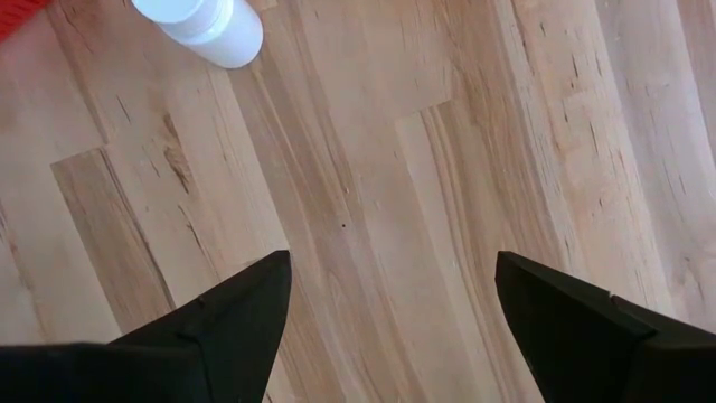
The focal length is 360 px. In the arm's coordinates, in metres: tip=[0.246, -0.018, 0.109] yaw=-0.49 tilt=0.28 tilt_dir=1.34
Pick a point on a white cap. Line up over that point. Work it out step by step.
White cap: at (182, 21)
Going straight down, the gripper lands at: (395, 216)
Error right in the image ≈ -0.092 m
Error up in the image ≈ 0.092 m
Image right, in the arm's axes = (cos(yaw), sin(yaw)) = (cos(-0.49), sin(-0.49)) = (0.882, -0.471)
Image up, in the arm's axes = (-sin(yaw), cos(yaw)) = (0.471, 0.882)
Move = error right * image right + error up * image up = -0.092 * (0.882, -0.471) + 0.092 * (0.471, 0.882) = (-0.038, 0.124) m
Target = tip + move = (0.246, -0.018) + (-0.038, 0.124) = (0.208, 0.106) m
Length of the move = sqrt((-0.038)^2 + 0.124^2) = 0.130 m
Lined up to begin with (within 0.02 m)? 0.130 >= 0.02, so no
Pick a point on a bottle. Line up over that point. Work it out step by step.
Bottle: at (215, 26)
Going straight down, the gripper lands at: (395, 216)
Error right in the image ≈ -0.084 m
Error up in the image ≈ 0.096 m
Image right, in the arm's axes = (cos(yaw), sin(yaw)) = (cos(-0.49), sin(-0.49)) = (0.882, -0.471)
Image up, in the arm's axes = (-sin(yaw), cos(yaw)) = (0.471, 0.882)
Move = error right * image right + error up * image up = -0.084 * (0.882, -0.471) + 0.096 * (0.471, 0.882) = (-0.029, 0.124) m
Target = tip + move = (0.246, -0.018) + (-0.029, 0.124) = (0.217, 0.106) m
Length of the move = sqrt((-0.029)^2 + 0.124^2) = 0.127 m
Lined up to begin with (within 0.02 m)? 0.127 >= 0.02, so no
